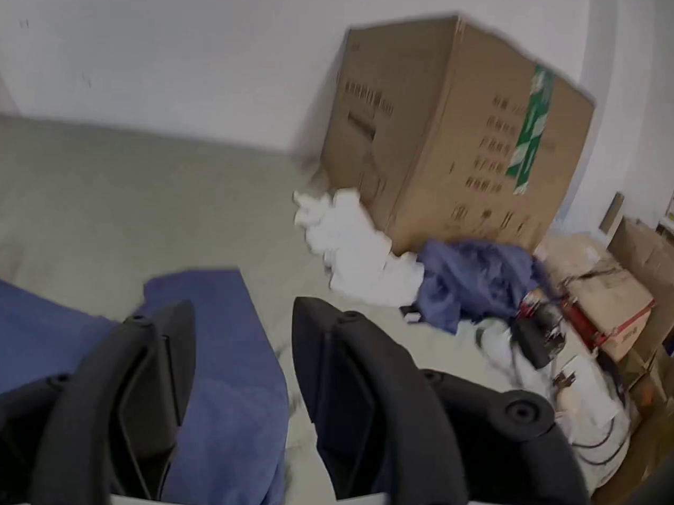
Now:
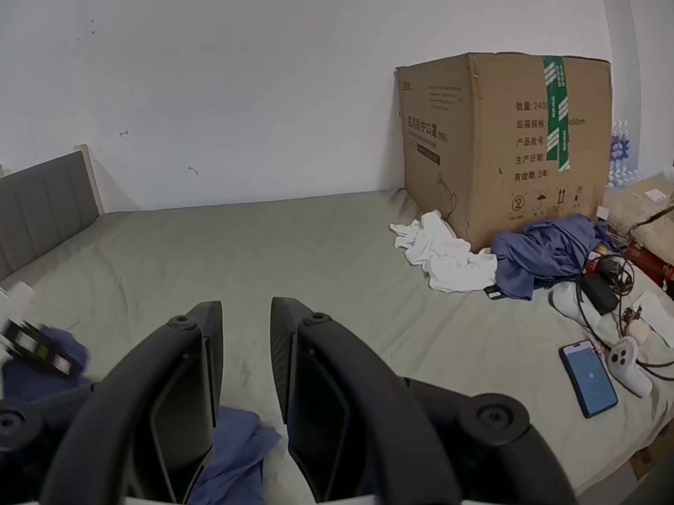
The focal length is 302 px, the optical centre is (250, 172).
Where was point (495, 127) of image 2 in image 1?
[462, 113]
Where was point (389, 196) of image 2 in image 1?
[300, 163]
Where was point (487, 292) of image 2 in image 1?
[404, 312]
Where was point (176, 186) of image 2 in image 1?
[65, 95]
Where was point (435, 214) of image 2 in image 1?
[352, 195]
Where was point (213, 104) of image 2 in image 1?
[129, 7]
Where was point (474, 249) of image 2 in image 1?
[396, 251]
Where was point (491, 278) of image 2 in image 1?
[412, 295]
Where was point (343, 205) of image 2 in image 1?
[245, 159]
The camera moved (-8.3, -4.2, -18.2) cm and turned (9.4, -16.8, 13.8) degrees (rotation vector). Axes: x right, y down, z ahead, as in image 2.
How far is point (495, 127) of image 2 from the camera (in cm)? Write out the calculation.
Match in image 1: (462, 113)
Lens distortion: too large to triangulate
Depth ≈ 51.7 cm
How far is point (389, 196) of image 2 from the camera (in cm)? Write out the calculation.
Match in image 1: (300, 163)
Lens distortion: too large to triangulate
Depth ≈ 109.8 cm
